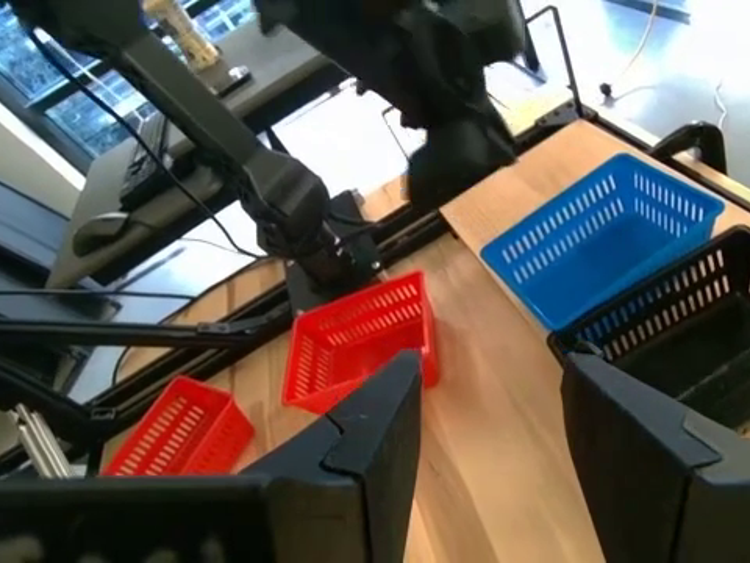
1. If the gripper moves left in the camera's view, relative to the black basket there is it heading away from it or toward it? Format: JSON
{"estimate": "away from it"}
2. For someone facing the lens head-on, which arm, left or right, would have to reach across their body to touch the blue basket located at <630, 218>? Format: JSON
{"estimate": "right"}
